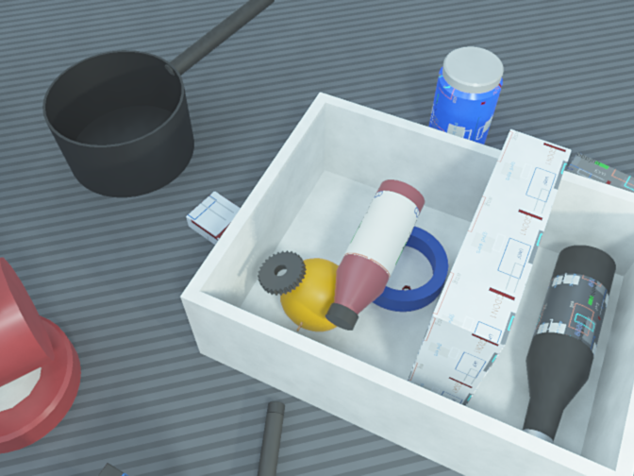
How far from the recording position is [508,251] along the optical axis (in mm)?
546

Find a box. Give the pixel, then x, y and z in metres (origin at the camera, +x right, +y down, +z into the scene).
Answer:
(491, 270), at (0.144, 0.027, 0.535)

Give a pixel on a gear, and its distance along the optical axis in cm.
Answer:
(285, 280), 64.3 cm

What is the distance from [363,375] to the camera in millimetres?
546

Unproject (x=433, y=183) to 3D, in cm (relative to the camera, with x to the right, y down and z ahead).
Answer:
(13.7, -6.4, 76.1)

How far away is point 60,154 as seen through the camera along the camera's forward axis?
0.854m

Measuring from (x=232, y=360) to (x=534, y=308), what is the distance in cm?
33.4

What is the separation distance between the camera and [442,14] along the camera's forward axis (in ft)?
3.352

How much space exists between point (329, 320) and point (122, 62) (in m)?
0.461

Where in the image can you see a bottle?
(375, 250)

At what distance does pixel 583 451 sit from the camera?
0.617 meters

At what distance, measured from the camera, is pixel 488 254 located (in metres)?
0.544

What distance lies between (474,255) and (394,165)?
0.248 meters

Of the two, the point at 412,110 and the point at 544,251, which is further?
the point at 412,110

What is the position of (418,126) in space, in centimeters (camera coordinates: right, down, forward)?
(11.2, -12.3, 71.4)

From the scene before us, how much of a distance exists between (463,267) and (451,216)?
0.261 meters

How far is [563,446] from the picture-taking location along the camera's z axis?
0.628 meters

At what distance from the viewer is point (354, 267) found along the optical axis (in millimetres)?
617
